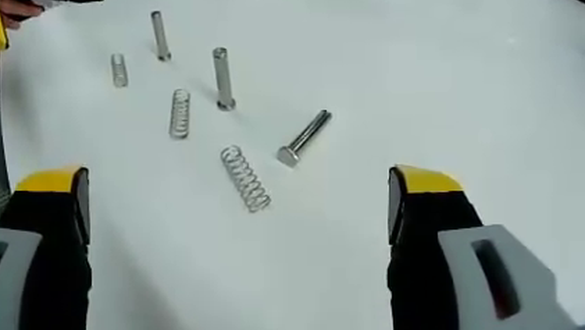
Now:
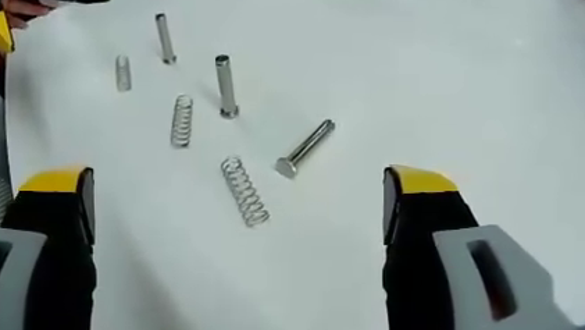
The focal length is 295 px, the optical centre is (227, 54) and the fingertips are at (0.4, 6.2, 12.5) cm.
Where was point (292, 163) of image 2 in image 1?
[293, 151]
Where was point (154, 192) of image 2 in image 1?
[155, 183]
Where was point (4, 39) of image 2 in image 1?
out of view
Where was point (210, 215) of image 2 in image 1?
[212, 202]
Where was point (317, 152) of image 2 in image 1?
[316, 140]
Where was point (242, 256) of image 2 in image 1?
[242, 244]
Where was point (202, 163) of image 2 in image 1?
[201, 154]
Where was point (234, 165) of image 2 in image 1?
[233, 153]
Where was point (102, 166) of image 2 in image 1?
[99, 161]
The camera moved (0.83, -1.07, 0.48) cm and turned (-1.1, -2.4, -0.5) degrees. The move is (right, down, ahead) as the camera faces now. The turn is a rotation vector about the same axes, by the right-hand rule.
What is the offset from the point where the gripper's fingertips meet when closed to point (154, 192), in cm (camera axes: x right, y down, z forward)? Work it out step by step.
In image 1: (155, 183)
Lens distortion: too large to triangulate
Depth ~ 19.3 cm
Right of the camera ~ -5.3 cm
Down from the camera ~ 10.1 cm
Offset = (right, down, depth) - fingertips = (-5.3, 10.1, 19.3) - (0.4, 6.2, 12.5) = (-5.7, 3.9, 6.8) cm
Between the fingers? no
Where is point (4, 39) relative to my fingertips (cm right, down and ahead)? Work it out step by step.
In image 1: out of view, so can't triangulate
Depth ~ 21.3 cm
Right of the camera ~ -20.4 cm
Down from the camera ~ -1.3 cm
Offset = (right, down, depth) - fingertips = (-20.4, -1.3, 21.3) - (0.4, 6.2, 12.5) = (-20.8, -7.5, 8.8) cm
Between the fingers? no
